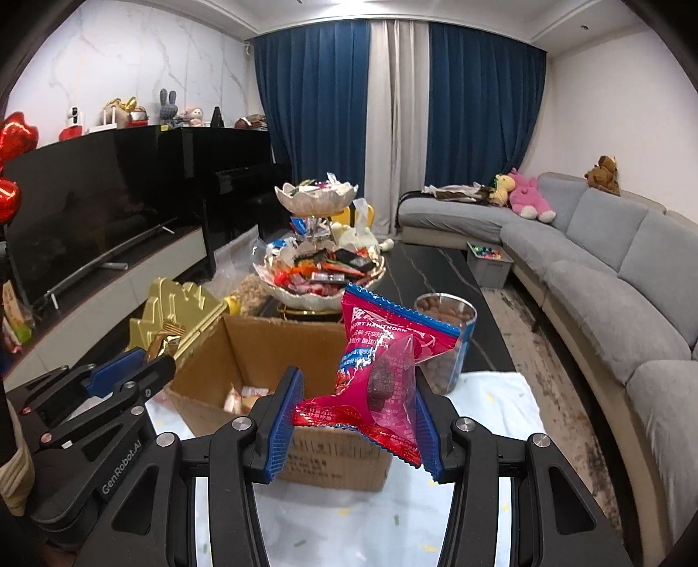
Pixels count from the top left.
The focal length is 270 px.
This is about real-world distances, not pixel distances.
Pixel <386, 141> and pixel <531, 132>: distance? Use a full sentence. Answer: The distance from pixel <386, 141> to pixel <531, 132> is 1.54 m.
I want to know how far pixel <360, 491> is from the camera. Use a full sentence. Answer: From the lens, pixel <360, 491> is about 0.27 m away.
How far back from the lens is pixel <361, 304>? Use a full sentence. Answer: The estimated depth of pixel <361, 304> from the camera is 0.12 m.
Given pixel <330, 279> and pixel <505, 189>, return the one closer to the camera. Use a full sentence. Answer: Looking at pixel <330, 279> and pixel <505, 189>, what sits nearer the lens is pixel <330, 279>.
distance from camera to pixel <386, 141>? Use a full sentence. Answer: Along the camera's viewing axis, pixel <386, 141> is 2.19 m out.
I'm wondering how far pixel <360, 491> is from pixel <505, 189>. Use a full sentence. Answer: The distance from pixel <505, 189> to pixel <360, 491> is 2.58 m.
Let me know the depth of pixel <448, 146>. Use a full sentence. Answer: The z-distance from the camera to pixel <448, 146> is 2.16 m.
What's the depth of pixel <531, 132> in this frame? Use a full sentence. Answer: The depth of pixel <531, 132> is 1.88 m.
